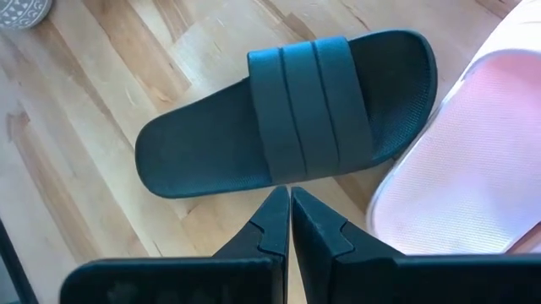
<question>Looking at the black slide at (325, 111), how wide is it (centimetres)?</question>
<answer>~8.8 cm.</answer>
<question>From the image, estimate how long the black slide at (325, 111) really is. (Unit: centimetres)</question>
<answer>~23.2 cm.</answer>
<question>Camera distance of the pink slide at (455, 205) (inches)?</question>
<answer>~6.5 in.</answer>
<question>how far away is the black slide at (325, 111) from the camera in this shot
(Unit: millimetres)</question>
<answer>~167 mm.</answer>
